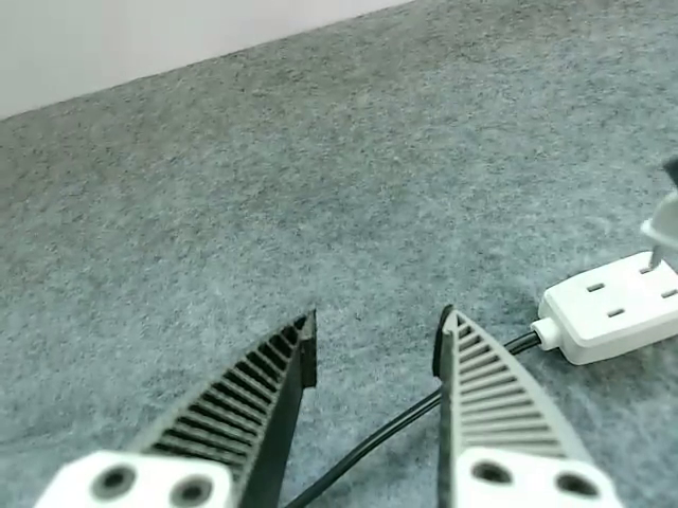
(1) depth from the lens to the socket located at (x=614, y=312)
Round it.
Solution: Roughly 18 centimetres from the viewpoint.
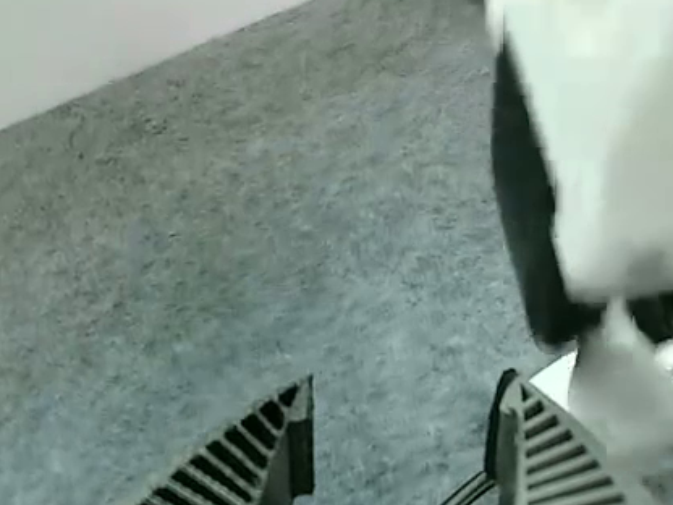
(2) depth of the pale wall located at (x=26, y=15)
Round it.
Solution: Roughly 39 centimetres from the viewpoint.
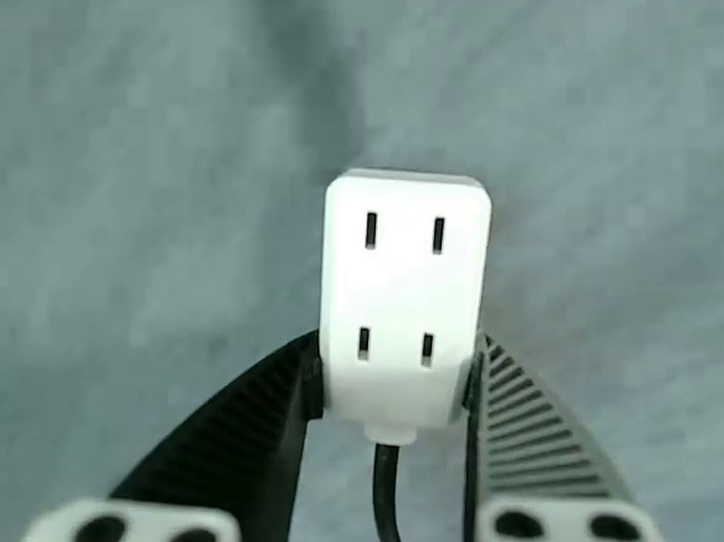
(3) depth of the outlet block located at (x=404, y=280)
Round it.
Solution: Roughly 11 centimetres from the viewpoint.
